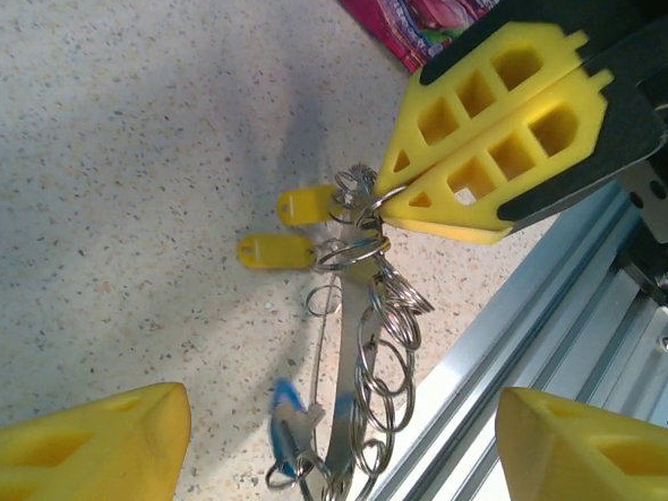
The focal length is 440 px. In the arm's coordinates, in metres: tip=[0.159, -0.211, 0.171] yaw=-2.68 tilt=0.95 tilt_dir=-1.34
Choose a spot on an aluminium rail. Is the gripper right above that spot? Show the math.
Aluminium rail: pixel (506, 361)
Spot straight below the gripper: (252, 433)
Error right in the picture ≈ 0.164 m
Error up in the picture ≈ 0.048 m
Picture right, in the arm's axes = (cos(yaw), sin(yaw)) = (cos(-2.68), sin(-2.68)) = (-0.895, -0.445)
Picture up, in the arm's axes = (-sin(yaw), cos(yaw)) = (0.445, -0.895)
Move = error right × picture right + error up × picture up = 0.164 × (-0.895, -0.445) + 0.048 × (0.445, -0.895) = (-0.125, -0.116) m
Goal = tip + move = (0.159, -0.211) + (-0.125, -0.116) = (0.034, -0.327) m
Distance to move = √((-0.125)² + (-0.116)²) = 0.171 m
Lined up (within 0.02 m)? 0.171 ≥ 0.02, so no
